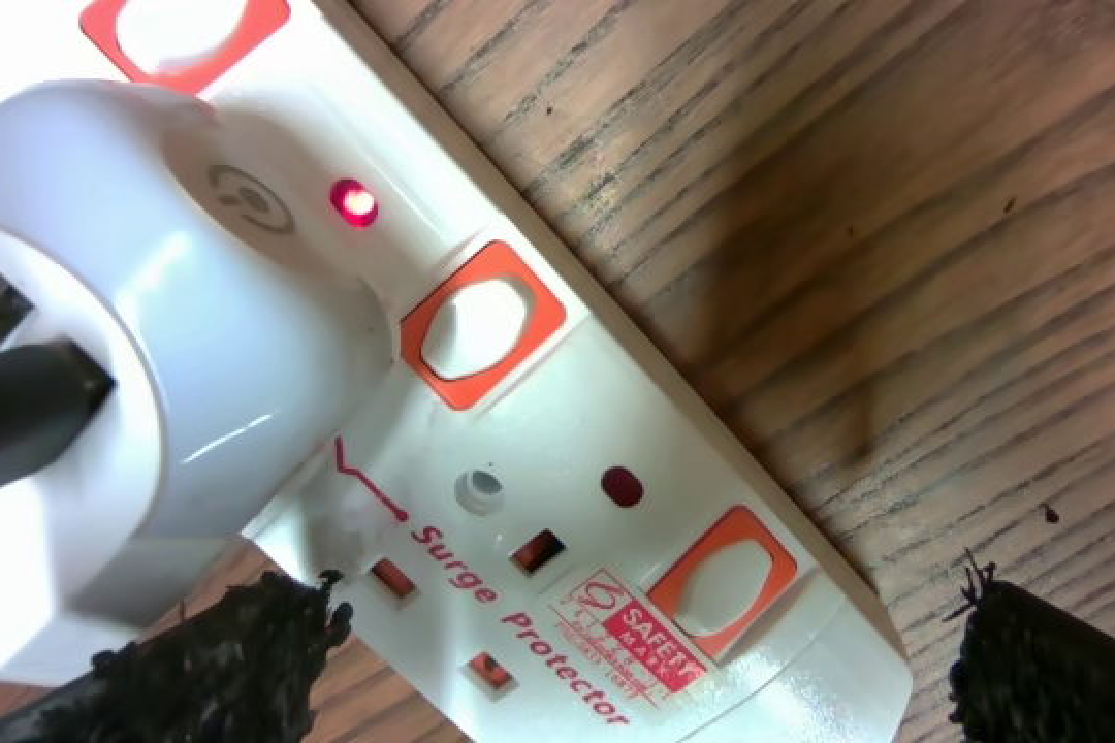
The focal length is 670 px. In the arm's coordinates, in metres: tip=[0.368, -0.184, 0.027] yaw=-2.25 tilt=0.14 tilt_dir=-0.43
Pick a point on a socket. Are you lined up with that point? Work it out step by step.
Socket: at (614, 541)
Spot straight below the gripper: (649, 578)
Gap right in the image ≈ -0.006 m
Gap up in the image ≈ 0.006 m
Image right, in the arm's axes = (cos(yaw), sin(yaw)) = (cos(-2.25), sin(-2.25)) = (-0.628, -0.778)
Image up, in the arm's axes = (-sin(yaw), cos(yaw)) = (0.778, -0.628)
Move = gap right × image right + gap up × image up = -0.006 × (-0.628, -0.778) + 0.006 × (0.778, -0.628) = (0.008, 0.001) m
Goal = tip + move = (0.368, -0.184) + (0.008, 0.001) = (0.376, -0.183) m
Length of the move = √(0.008² + 0.001²) = 0.008 m
Lined up (within 0.02 m)? 0.008 < 0.02, so yes
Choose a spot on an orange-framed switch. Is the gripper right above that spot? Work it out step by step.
Orange-framed switch: at (721, 578)
Spot straight below the gripper: (649, 578)
Gap right in the image ≈ 0.011 m
Gap up in the image ≈ 0.000 m
Image right, in the arm's axes = (cos(yaw), sin(yaw)) = (cos(-2.25), sin(-2.25)) = (-0.628, -0.778)
Image up, in the arm's axes = (-sin(yaw), cos(yaw)) = (0.778, -0.628)
Move = gap right × image right + gap up × image up = 0.011 × (-0.628, -0.778) + 0.000 × (0.778, -0.628) = (-0.007, -0.009) m
Goal = tip + move = (0.368, -0.184) + (-0.007, -0.009) = (0.361, -0.193) m
Length of the move = √((-0.007)² + (-0.009)²) = 0.011 m
Lined up (within 0.02 m)? 0.011 < 0.02, so yes
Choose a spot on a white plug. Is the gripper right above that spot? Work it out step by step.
White plug: at (180, 310)
Spot straight below the gripper: (649, 578)
Gap right in the image ≈ -0.043 m
Gap up in the image ≈ 0.048 m
Image right, in the arm's axes = (cos(yaw), sin(yaw)) = (cos(-2.25), sin(-2.25)) = (-0.628, -0.778)
Image up, in the arm's axes = (-sin(yaw), cos(yaw)) = (0.778, -0.628)
Move = gap right × image right + gap up × image up = -0.043 × (-0.628, -0.778) + 0.048 × (0.778, -0.628) = (0.064, 0.003) m
Goal = tip + move = (0.368, -0.184) + (0.064, 0.003) = (0.432, -0.181) m
Length of the move = √(0.064² + 0.003²) = 0.064 m
Lined up (within 0.02 m)? 0.064 ≥ 0.02, so no
